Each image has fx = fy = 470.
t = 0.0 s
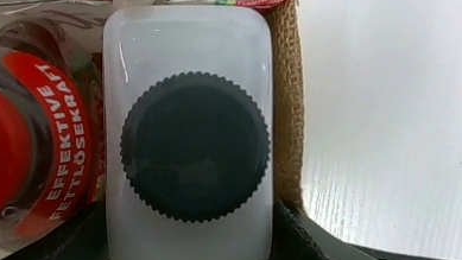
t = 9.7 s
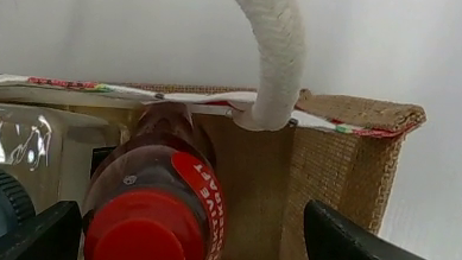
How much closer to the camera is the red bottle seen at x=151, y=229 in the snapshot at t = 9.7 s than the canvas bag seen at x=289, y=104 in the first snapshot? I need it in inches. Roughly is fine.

1 in

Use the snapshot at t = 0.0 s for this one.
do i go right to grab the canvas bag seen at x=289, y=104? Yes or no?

Yes

